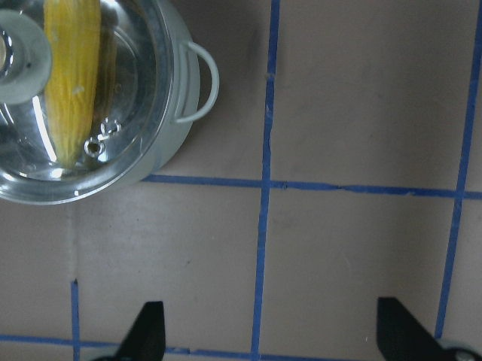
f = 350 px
- Which way is the corn at pixel (71, 20), left or right of the gripper jaws?
- Left
- How far ahead of the fingertips, along the approach axis, is the corn at pixel (71, 20)?
- 18.8 centimeters
- What distance lies between the lid and the tips of the gripper?
- 29.7 centimeters
- In the wrist cam view, is the corn at pixel (71, 20) up or down from where the gripper points, and by how much?
- 18.8 centimeters up
